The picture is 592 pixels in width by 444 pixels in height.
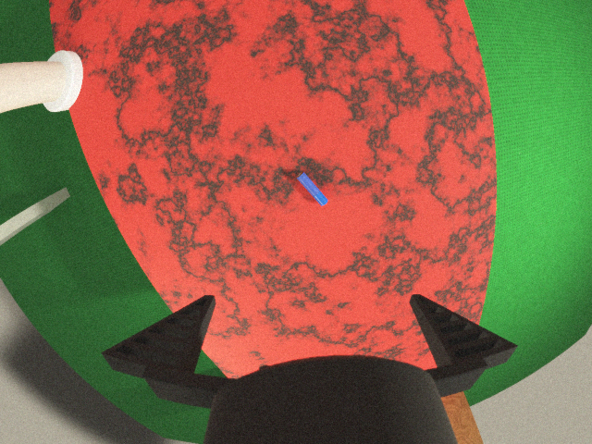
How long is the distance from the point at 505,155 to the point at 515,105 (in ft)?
1.052

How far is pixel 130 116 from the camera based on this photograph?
25.1 cm

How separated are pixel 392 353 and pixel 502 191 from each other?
4.759 feet

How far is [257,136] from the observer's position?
0.872 ft

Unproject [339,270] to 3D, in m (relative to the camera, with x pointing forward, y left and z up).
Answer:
(0.339, -0.059, -0.066)

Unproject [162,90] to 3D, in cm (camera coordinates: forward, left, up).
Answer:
(24.0, 15.4, 15.2)

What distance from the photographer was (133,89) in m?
0.237

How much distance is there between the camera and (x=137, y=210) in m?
0.306

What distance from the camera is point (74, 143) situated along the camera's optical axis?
1.147 metres

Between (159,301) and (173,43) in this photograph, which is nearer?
(173,43)

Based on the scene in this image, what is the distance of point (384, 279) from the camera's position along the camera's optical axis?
0.346 m

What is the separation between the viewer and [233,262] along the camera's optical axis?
1.104ft

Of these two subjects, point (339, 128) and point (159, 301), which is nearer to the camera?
point (339, 128)

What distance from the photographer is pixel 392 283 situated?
349 mm

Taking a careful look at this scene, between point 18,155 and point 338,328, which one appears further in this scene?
point 18,155

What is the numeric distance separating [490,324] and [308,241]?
2.490 metres

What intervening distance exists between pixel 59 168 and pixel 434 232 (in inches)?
81.35
